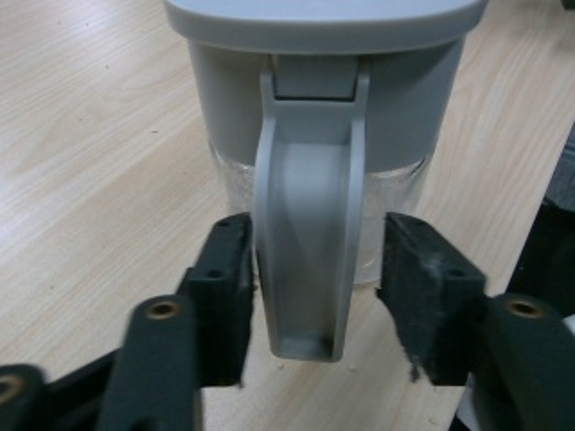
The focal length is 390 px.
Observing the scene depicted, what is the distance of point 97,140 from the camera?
23.3cm

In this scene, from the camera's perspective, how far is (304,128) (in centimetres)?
10.8

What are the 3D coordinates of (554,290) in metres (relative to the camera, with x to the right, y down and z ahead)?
(0.180, 0.050, 0.261)

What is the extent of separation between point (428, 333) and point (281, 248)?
1.37 inches

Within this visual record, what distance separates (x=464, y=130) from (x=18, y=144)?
0.870 feet

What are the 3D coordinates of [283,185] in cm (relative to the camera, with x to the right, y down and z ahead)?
(-0.1, -0.6, 8.5)

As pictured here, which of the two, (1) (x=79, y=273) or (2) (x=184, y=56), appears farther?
(2) (x=184, y=56)

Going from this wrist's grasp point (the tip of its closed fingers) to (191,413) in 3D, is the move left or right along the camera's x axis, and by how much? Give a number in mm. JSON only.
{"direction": "left", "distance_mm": 22}

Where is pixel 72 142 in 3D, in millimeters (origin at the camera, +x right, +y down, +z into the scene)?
(-128, -43, 232)

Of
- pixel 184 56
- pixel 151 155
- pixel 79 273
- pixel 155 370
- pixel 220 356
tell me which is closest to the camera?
pixel 155 370

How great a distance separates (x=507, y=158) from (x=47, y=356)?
237mm

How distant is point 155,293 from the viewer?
0.545ft

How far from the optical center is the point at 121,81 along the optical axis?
0.898 feet

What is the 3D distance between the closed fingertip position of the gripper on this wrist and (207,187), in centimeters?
10.7

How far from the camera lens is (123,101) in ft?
0.848

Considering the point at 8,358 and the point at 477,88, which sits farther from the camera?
the point at 477,88

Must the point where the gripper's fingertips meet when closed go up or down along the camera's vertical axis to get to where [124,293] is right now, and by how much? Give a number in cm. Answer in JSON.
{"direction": "down", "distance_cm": 2.6}

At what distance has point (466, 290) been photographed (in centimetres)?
7.1

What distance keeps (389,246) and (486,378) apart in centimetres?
3.8

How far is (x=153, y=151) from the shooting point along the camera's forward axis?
225 mm

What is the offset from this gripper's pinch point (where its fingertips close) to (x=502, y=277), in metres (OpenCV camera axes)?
(0.082, 0.019, 0.051)

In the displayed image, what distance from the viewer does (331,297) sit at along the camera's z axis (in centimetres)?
9.3

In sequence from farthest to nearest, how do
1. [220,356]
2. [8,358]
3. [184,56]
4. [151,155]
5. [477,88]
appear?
[184,56] → [477,88] → [151,155] → [8,358] → [220,356]

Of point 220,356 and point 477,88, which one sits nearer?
point 220,356

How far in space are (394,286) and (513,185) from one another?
141 mm

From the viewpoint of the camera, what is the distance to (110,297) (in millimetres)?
166

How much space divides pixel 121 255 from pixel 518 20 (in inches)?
13.57
